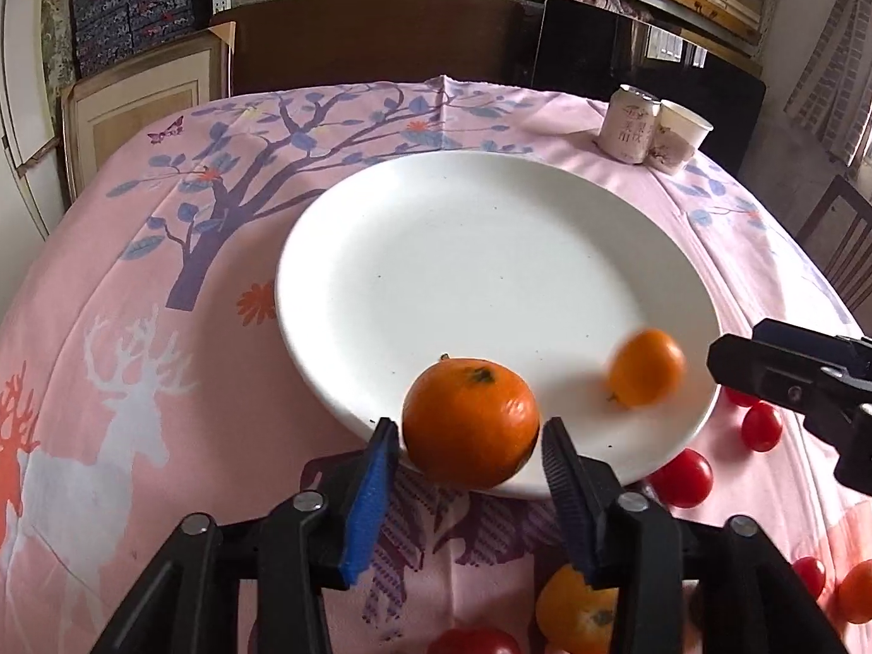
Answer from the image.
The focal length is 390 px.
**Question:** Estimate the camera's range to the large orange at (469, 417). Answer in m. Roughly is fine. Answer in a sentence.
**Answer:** The distance between the lens and the large orange at (469, 417) is 0.10 m.

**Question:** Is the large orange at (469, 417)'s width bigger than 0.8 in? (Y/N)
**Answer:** Y.

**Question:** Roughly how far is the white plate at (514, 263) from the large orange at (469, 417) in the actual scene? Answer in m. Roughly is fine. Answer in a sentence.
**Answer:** From the white plate at (514, 263) to the large orange at (469, 417) it is 0.17 m.

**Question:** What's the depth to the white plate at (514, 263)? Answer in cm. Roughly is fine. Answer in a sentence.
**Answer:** In camera coordinates, the white plate at (514, 263) has a depth of 25 cm.

